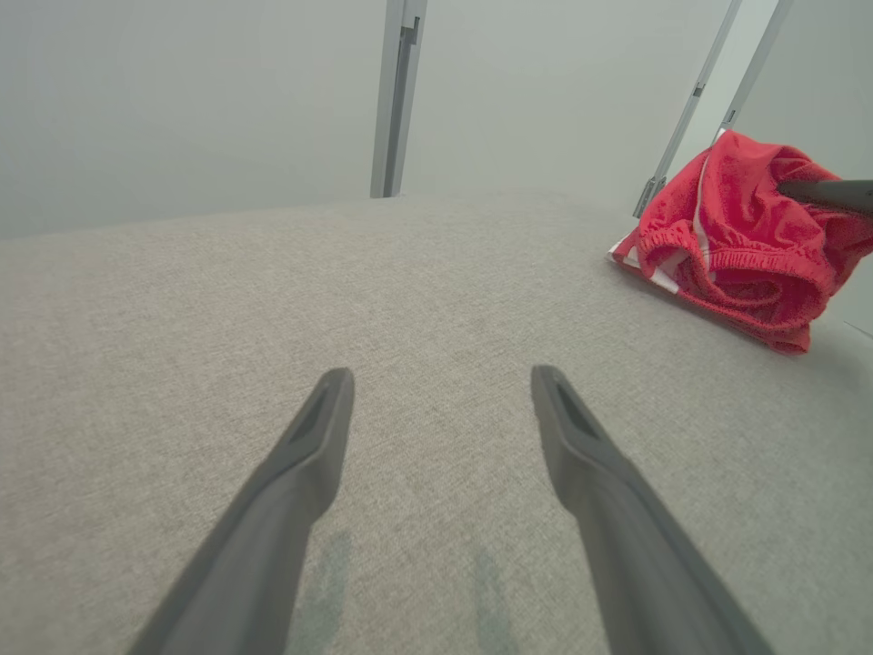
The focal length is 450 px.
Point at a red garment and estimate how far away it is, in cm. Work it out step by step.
Location: (759, 260)
Opposite edges: (672, 180), (831, 295)
Apparent size = √((831 − 672)² + (295 − 180)²) = 196 px
Physical size ≈ 13.5 cm
Depth = focal length × physical size / apparent size = 450 × 13.5 / 196 = 31.0 cm
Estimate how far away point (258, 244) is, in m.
0.275
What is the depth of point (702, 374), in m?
0.262
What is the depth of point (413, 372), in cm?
20.4
